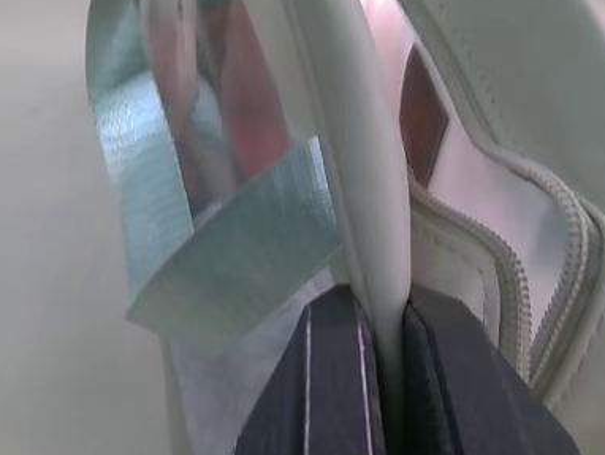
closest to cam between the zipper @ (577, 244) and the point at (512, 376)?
the point at (512, 376)

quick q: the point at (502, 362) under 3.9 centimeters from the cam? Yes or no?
no

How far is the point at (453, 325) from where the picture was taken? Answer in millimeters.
75 millimeters

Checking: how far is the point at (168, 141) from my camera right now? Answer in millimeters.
158 millimeters

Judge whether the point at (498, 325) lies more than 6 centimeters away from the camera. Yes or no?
yes

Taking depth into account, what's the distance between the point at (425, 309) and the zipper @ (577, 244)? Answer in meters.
0.030 meters

